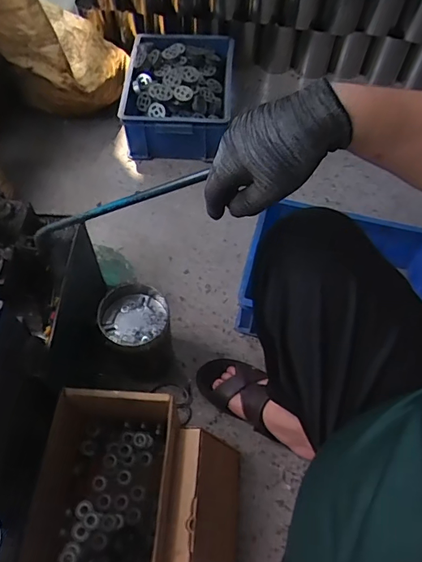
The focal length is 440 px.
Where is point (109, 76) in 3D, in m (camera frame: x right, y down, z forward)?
(-0.307, -0.618, 1.342)

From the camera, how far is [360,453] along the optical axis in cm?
40.1

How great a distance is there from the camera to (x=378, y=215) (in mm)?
1285

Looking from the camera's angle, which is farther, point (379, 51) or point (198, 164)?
point (379, 51)

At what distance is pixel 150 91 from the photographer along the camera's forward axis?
1.28 meters

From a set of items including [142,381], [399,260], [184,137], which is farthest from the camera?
[184,137]

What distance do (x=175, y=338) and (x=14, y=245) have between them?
0.43 meters

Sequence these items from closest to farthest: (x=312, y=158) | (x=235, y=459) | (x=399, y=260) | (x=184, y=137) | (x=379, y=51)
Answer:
1. (x=312, y=158)
2. (x=235, y=459)
3. (x=399, y=260)
4. (x=184, y=137)
5. (x=379, y=51)

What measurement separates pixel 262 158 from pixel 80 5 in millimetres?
1490

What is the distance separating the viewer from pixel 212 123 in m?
1.23

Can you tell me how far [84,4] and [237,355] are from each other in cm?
131.9

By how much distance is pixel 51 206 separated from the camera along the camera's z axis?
123.7 centimetres

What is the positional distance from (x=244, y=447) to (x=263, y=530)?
149mm

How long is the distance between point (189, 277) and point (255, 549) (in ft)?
1.96

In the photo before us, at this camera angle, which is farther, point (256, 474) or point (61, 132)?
point (61, 132)

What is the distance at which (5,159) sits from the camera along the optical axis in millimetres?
1267

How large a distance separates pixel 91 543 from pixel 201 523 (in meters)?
0.19

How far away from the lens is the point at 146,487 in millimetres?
824

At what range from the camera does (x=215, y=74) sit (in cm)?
139.6

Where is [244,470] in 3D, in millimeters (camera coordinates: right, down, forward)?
(66, 371, 871)

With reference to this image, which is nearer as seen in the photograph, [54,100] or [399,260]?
[399,260]

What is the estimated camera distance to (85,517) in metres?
0.79

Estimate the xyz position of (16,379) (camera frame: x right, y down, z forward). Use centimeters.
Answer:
(-36.8, 18.7, 84.2)
